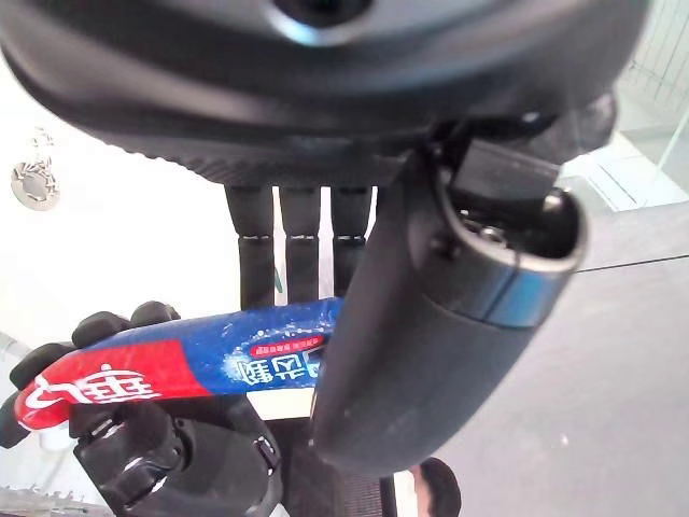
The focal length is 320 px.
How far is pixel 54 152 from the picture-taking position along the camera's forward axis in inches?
16.84

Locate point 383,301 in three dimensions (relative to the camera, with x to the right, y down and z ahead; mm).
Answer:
(7, 6, 61)

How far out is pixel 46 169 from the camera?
1.400ft

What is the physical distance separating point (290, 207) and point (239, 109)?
0.089 metres

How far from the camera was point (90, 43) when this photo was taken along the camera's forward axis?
4.2 cm

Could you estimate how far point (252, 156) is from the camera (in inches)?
2.28

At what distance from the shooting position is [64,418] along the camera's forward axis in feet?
0.508

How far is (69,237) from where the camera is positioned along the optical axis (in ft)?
1.477

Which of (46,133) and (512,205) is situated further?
(46,133)

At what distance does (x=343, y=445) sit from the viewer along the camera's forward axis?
84 mm

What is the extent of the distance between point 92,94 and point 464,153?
0.056 m

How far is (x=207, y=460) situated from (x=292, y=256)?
0.417 feet

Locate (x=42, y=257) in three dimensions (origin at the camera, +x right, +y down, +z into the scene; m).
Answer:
(-0.390, -0.018, 0.414)

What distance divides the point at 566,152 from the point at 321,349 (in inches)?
3.50

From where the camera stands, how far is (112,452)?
150 mm

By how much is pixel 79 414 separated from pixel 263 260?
0.111 meters

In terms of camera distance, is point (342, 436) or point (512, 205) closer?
point (512, 205)

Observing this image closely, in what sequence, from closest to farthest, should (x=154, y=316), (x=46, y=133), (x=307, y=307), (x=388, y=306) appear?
(x=388, y=306), (x=307, y=307), (x=154, y=316), (x=46, y=133)

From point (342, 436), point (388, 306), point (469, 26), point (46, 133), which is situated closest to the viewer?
point (469, 26)

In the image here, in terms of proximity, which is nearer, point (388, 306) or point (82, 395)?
point (388, 306)

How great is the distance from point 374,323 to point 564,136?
0.145 ft

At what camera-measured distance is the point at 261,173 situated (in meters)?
0.065

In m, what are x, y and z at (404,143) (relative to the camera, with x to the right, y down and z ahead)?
(0.010, -0.021, 0.054)
